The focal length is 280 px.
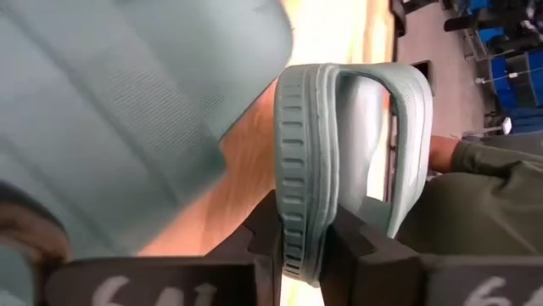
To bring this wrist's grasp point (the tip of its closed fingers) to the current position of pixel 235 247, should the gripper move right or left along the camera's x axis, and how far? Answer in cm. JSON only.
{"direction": "left", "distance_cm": 1.9}

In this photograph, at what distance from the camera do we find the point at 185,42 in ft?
0.489

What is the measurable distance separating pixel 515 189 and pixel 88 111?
0.787 metres

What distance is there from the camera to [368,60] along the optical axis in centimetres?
36.4

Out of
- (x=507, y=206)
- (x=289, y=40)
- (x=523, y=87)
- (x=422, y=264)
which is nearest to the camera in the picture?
(x=422, y=264)

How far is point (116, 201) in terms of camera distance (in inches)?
3.43

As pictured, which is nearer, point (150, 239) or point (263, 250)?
point (263, 250)

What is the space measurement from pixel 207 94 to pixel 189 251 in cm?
9.3

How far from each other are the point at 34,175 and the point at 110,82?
0.111 feet

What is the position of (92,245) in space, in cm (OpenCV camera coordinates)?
(-5.6, 2.8, 8.4)

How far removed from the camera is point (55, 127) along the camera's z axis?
0.078 meters

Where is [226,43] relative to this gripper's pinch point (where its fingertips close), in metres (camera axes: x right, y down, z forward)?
(-0.039, -0.087, 0.057)

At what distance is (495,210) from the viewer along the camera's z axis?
0.589 m

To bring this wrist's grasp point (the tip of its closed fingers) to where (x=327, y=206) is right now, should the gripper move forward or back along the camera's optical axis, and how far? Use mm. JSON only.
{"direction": "back", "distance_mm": 30}

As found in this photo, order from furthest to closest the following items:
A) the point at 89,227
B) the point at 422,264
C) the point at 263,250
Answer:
the point at 89,227 > the point at 263,250 > the point at 422,264

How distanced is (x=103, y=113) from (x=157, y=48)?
67mm

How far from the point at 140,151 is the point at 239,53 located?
4.19 inches

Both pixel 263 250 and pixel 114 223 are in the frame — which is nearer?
pixel 263 250

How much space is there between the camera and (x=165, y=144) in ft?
0.311

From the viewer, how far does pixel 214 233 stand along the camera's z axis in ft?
0.582

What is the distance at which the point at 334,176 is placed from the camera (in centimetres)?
8.2

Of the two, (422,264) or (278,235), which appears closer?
(422,264)

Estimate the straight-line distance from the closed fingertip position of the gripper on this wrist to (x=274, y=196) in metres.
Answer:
0.017

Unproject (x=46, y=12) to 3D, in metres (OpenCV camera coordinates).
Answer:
(-0.065, -0.041, 0.078)

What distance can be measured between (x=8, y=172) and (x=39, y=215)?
14mm

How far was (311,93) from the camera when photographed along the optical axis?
8.4 cm

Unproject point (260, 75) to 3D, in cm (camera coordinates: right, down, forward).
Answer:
(-0.8, -5.3, 18.2)
